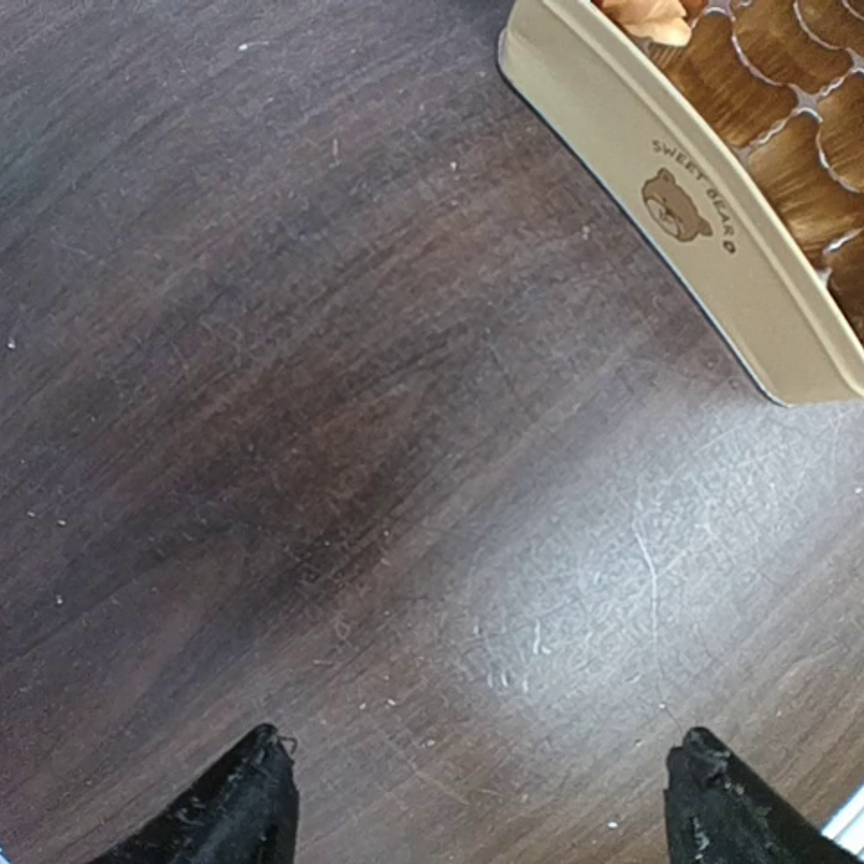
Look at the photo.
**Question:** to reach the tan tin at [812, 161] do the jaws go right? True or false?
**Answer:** True.

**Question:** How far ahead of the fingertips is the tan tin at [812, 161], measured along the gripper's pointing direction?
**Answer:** Approximately 12.4 centimeters.

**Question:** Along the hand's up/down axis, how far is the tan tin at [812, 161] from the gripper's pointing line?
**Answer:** Up by 10.6 centimeters.

